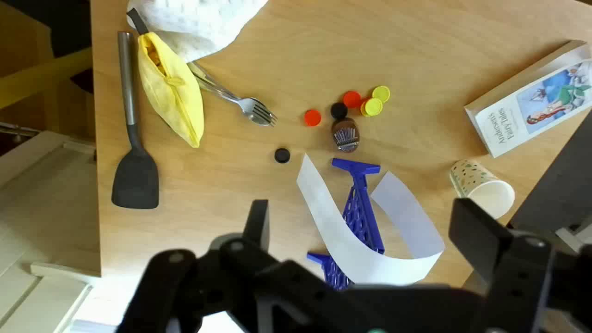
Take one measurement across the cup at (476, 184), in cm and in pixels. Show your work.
Physical size: about 13.5 cm
Edges: (451, 166), (509, 209)
Size in pixels = sqrt((509 - 451)^2 + (209 - 166)^2) = 72 px
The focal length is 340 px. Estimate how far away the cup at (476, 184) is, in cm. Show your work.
Depth = focal length * physical size / size in pixels = 340 * 13.5 / 72 = 63.8 cm
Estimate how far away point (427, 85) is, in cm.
63.3
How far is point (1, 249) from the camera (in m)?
0.975
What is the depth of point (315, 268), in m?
0.883
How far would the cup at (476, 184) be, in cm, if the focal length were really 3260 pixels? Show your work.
Depth = focal length * physical size / size in pixels = 3260 * 13.5 / 72 = 611.2 cm
